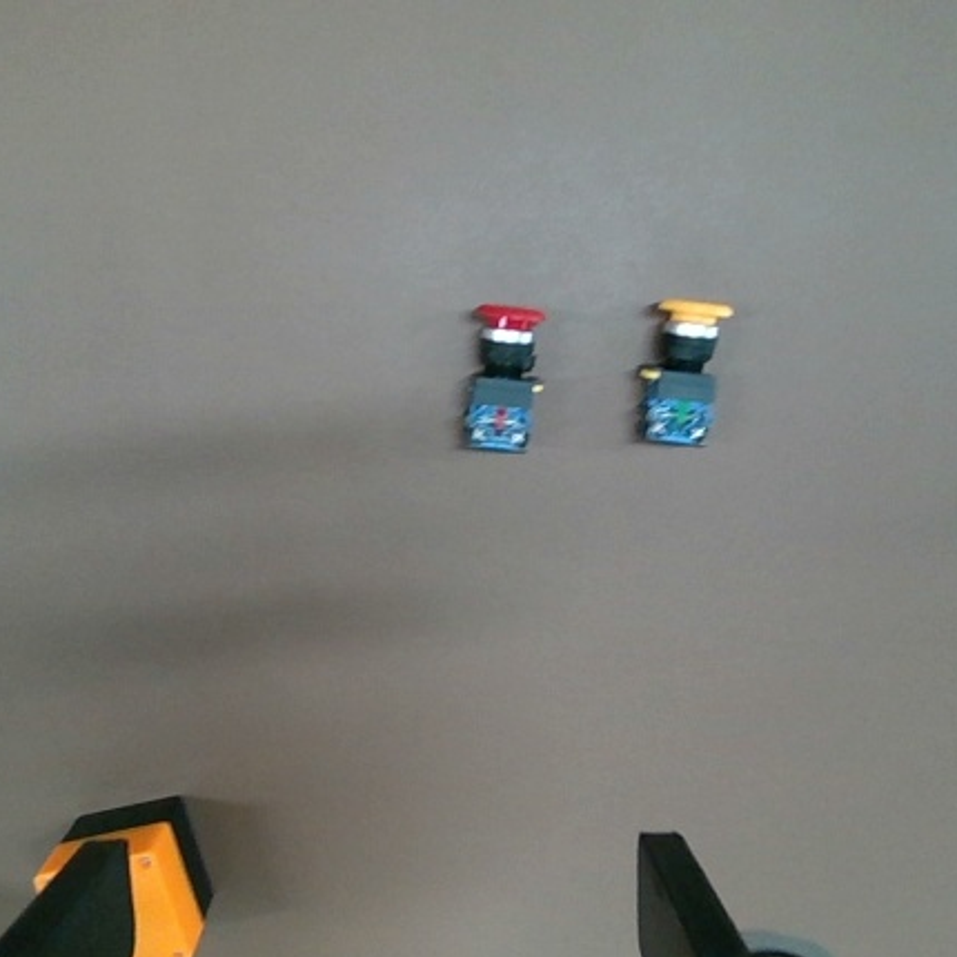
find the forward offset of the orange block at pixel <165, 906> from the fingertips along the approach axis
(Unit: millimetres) around 313 millimetres
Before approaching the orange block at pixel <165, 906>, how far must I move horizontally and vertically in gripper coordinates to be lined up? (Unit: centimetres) 14.6 centimetres to the left, 19.1 centimetres down
